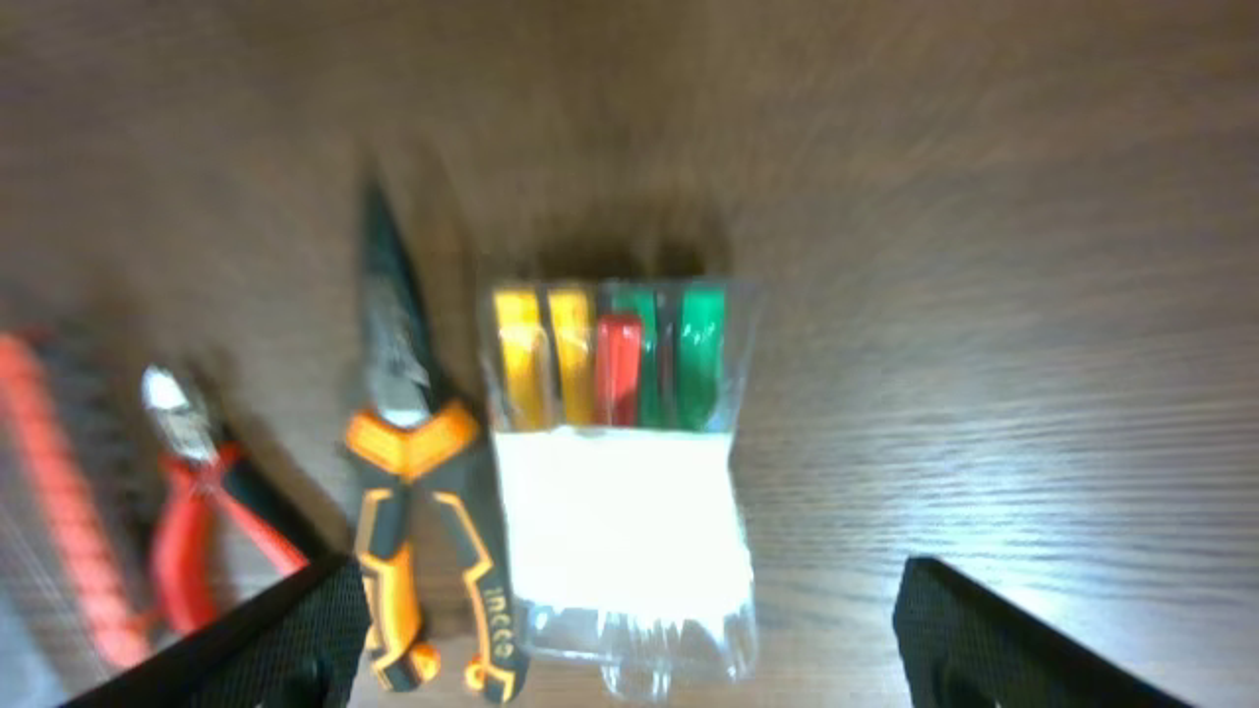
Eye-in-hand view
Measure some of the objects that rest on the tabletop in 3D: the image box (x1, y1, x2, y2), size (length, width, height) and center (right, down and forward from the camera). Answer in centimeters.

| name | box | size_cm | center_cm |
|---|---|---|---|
| clear plastic screwdriver case | [482, 281, 757, 702] | [14.5, 7.5, 3.8] | [0.0, 5.3, 18.1] |

